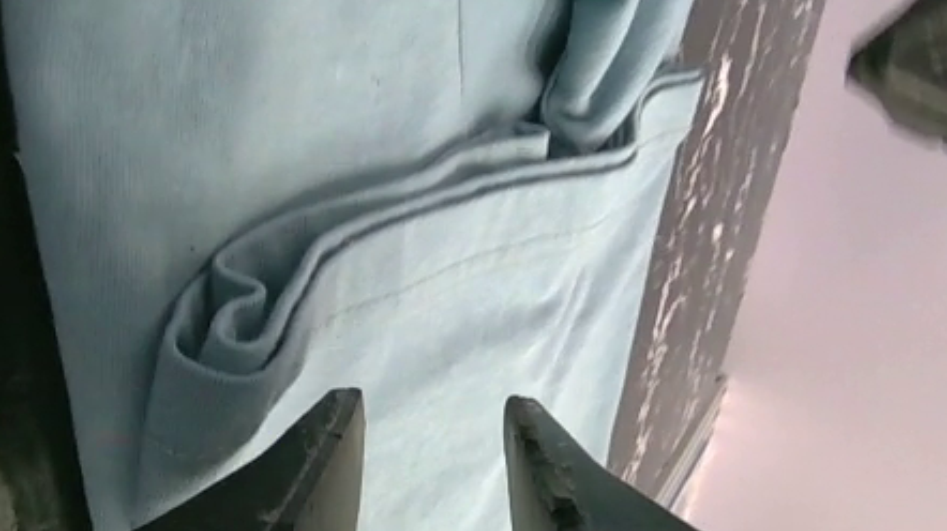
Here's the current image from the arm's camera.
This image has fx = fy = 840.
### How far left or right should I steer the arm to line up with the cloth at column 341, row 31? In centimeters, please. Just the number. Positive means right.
-1.6

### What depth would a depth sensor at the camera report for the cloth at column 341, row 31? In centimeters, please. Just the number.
14.5

